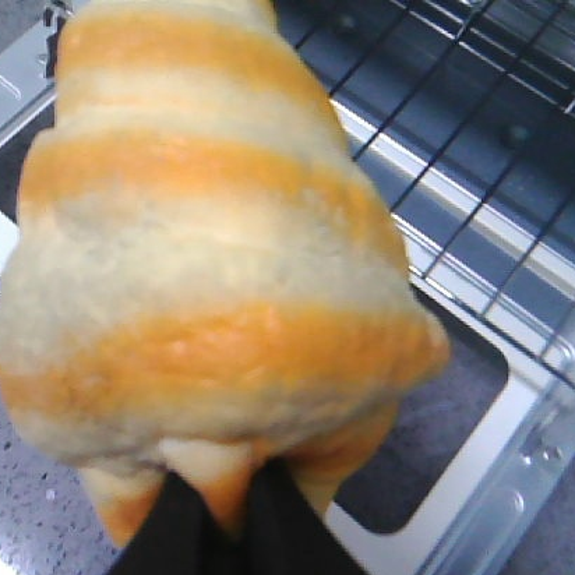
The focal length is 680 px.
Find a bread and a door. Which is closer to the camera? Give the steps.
Bread: at (196, 278), depth ≈ 9.1 cm
Door: at (503, 459), depth ≈ 25.9 cm
Depths: 9.1 < 25.9
Answer: bread
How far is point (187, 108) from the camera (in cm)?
10.1
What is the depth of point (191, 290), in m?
0.091
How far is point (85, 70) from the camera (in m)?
0.108
